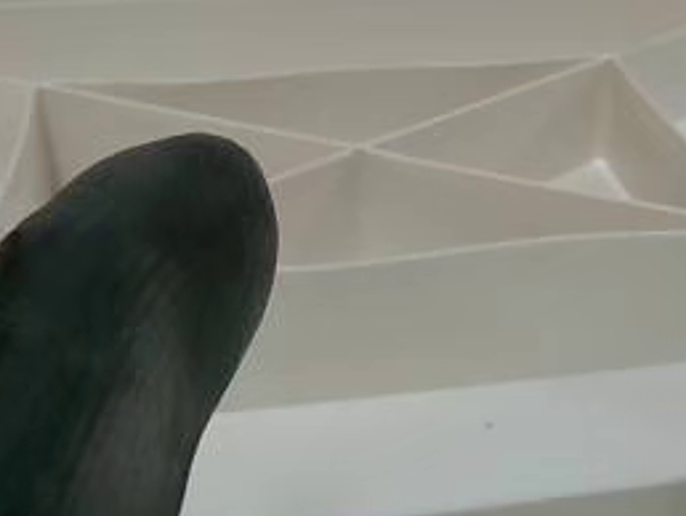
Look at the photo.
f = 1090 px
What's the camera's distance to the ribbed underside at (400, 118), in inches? About 11.6 in
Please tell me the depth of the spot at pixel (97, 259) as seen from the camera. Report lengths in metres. About 0.074 m
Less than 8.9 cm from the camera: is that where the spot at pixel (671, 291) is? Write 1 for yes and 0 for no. 0
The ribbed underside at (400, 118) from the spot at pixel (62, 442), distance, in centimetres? About 23.8 cm
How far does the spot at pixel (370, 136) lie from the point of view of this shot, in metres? About 0.292 m
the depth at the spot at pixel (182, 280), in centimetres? About 8.2 cm
